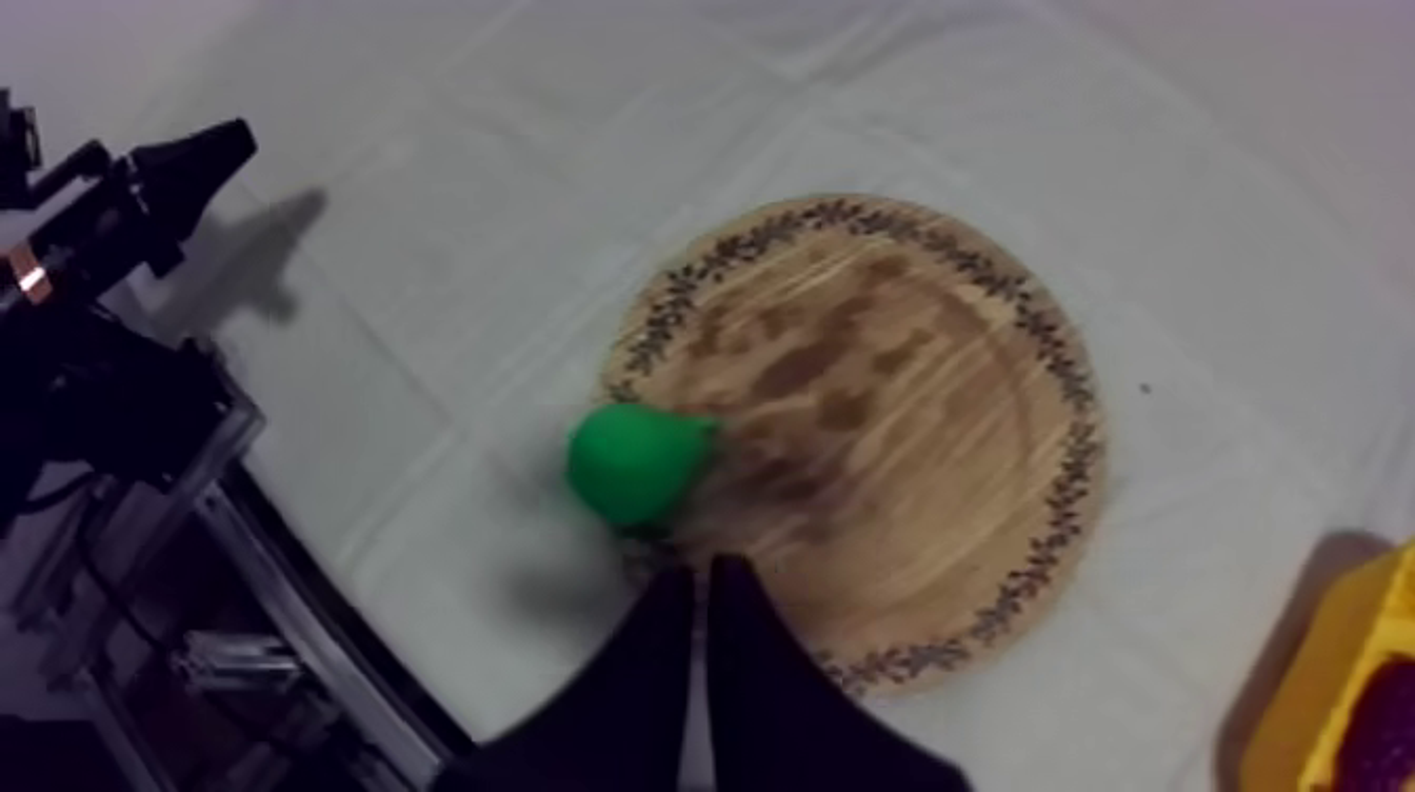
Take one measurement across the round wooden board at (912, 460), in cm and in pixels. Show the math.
Real size: about 30.7 cm
Endpoints: (670, 265), (1062, 580)
Size in pixels = sqrt((1062 - 670)^2 + (580 - 265)^2) = 503 px
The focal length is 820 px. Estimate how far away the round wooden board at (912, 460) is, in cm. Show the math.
Distance = focal length * real size / size in pixels = 820 * 30.7 / 503 = 50.0 cm
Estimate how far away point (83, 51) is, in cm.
63.1
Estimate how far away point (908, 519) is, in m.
0.468
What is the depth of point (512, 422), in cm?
49.8
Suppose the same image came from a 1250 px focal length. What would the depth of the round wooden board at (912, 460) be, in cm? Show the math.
Distance = focal length * real size / size in pixels = 1250 * 30.7 / 503 = 76.3 cm
